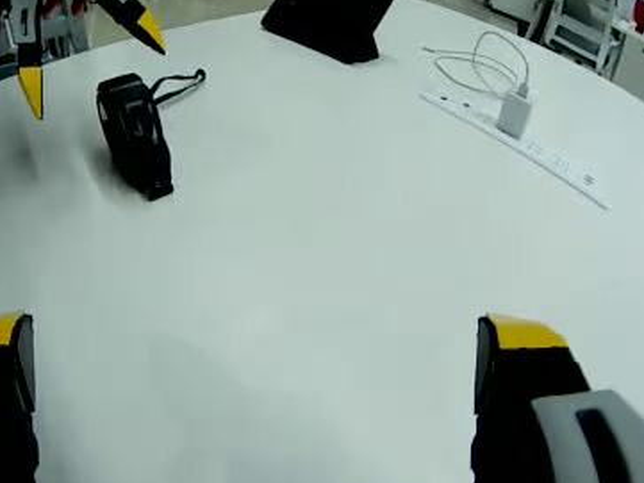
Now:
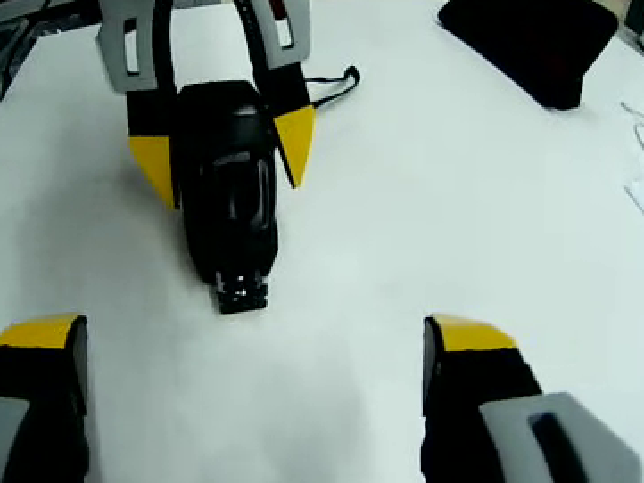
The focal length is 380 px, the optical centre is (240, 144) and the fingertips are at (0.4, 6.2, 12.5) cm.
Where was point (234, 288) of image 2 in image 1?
[153, 193]
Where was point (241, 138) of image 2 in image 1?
[136, 94]
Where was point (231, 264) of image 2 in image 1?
[148, 178]
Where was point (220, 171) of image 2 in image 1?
[129, 110]
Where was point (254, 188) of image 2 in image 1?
[149, 118]
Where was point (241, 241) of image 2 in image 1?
[149, 154]
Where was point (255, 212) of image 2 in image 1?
[152, 133]
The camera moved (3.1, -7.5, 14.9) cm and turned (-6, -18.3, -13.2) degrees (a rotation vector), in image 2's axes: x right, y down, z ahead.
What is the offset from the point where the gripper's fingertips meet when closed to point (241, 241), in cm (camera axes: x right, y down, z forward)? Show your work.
Match in image 1: (149, 154)
Lens distortion: small
Corrected for the turn = (149, 154) rotated by (6, 18.3, 13.2) degrees = (276, 108)
Parallax in y = 108 - 241 = -133 px
Pixels from centre = 108 - 144 = -36 px
Depth = (focal length × move down - pixels from centre × move ahead) / parallax = (380 × (-7.5) - (-36) × 14.9) / (-133) = (-2850 - (-536.4)) / (-133) = -2313.6 / (-133) = 17.4 cm
Right of the camera = (x - centre x) × depth / focal length = (241 - 240) × 17.4 / 380 = 0.0 cm
Down from the camera = (y - centre y) × depth / focal length = (241 - 144) × 17.4 / 380 = 4.4 cm
Offset = (right, down, depth) - fingertips = (0.0, 4.4, 17.4) - (0.4, 6.2, 12.5) = (-0.4, -1.8, 4.9) cm
Would the fingertips close on that exact spot? no
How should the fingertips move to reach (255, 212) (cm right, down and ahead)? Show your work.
Match in image 1: (152, 133)
Lens distortion: small
Corrected for the turn = (152, 133) rotated by (6, 18.3, 13.2) degrees = (283, 88)
Parallax in y = 88 - 212 = -124 px
Pixels from centre = 88 - 144 = -56 px
Depth = (focal length × move down - pixels from centre × move ahead) / parallax = (380 × (-7.5) - (-56) × 14.9) / (-124) = (-2850 - (-834.4)) / (-124) = -2015.6 / (-124) = 16.3 cm
Right of the camera = (x - centre x) × depth / focal length = (255 - 240) × 16.3 / 380 = 0.6 cm
Down from the camera = (y - centre y) × depth / focal length = (212 - 144) × 16.3 / 380 = 2.9 cm
Offset = (right, down, depth) - fingertips = (0.6, 2.9, 16.3) - (0.4, 6.2, 12.5) = (0.2, -3.3, 3.8) cm
Would the fingertips close on that exact spot? no
